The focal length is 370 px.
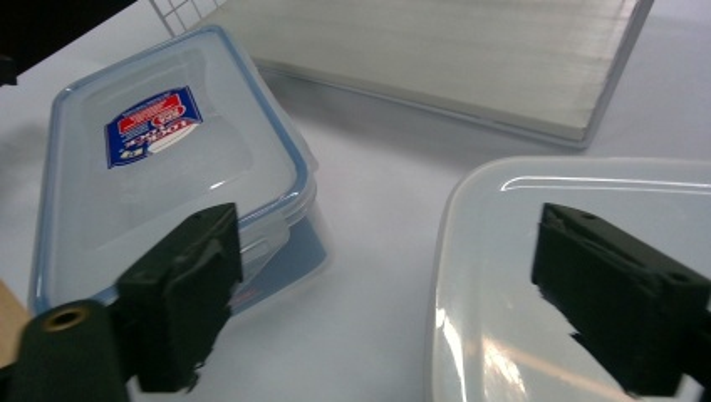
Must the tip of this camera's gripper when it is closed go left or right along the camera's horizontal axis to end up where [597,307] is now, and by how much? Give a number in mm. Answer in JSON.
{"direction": "right", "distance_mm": 40}

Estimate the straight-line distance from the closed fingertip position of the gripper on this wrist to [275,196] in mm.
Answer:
58

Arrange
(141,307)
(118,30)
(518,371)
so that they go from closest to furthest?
(141,307)
(518,371)
(118,30)

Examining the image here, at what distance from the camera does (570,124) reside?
0.686 feet

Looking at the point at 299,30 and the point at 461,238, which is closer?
the point at 461,238

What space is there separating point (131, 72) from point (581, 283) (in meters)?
0.265

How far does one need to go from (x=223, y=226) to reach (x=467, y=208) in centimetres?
15.5

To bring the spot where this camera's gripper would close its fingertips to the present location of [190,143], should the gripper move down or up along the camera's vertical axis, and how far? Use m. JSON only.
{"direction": "up", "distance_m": 0.035}

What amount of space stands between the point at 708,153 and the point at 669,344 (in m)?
0.201

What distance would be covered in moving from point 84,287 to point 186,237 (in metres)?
0.101

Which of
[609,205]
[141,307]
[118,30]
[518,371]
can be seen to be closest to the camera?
[141,307]

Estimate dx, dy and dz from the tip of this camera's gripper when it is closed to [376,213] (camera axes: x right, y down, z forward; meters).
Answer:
(0.004, 0.001, 0.106)

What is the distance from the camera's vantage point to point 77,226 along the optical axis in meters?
0.163

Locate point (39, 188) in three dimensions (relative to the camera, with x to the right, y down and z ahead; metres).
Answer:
(-0.259, -0.010, 0.296)

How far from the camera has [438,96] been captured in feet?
0.804

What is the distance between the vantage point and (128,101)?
21.5 cm

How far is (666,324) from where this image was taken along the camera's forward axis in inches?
2.39

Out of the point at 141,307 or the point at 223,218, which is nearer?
the point at 141,307

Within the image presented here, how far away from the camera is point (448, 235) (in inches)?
7.88

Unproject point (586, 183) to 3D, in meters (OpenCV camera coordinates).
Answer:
(0.129, -0.010, 0.202)

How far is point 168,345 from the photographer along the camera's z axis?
0.063 m

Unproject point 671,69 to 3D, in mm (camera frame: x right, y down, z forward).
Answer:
(208, -86, 238)

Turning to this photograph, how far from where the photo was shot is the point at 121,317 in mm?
62

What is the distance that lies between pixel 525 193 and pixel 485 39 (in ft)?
0.442

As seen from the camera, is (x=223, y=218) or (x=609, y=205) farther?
(x=609, y=205)

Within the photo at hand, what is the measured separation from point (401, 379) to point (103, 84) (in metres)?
0.248

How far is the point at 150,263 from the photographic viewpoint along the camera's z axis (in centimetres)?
6.7
